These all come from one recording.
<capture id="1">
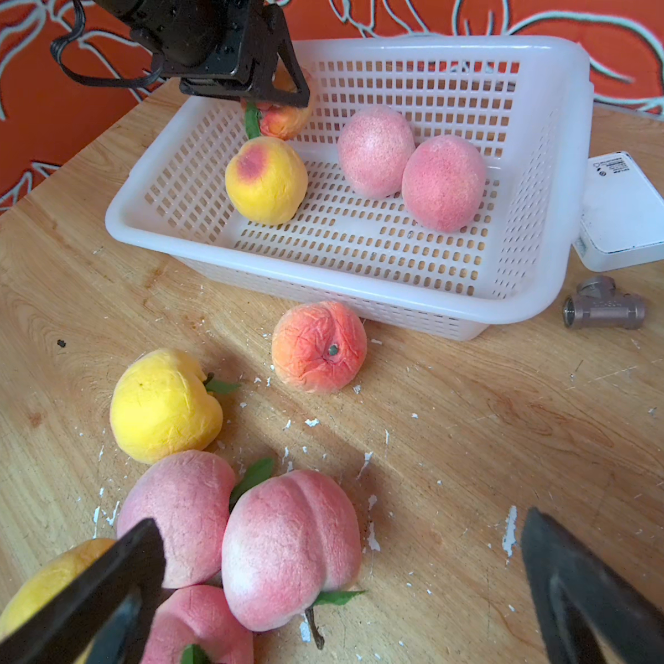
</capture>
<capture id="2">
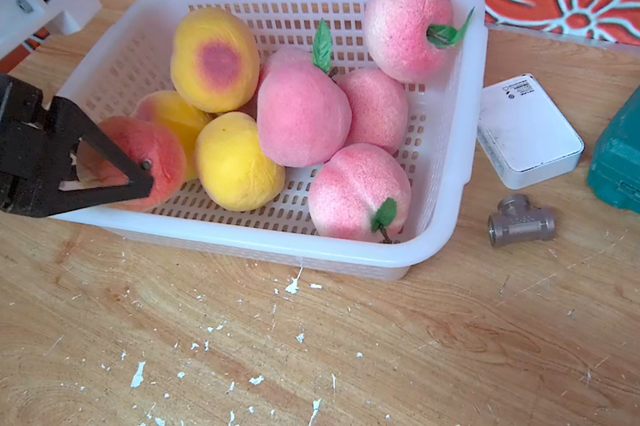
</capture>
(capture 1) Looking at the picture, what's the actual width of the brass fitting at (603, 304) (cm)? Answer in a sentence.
My estimate is 3.7 centimeters.
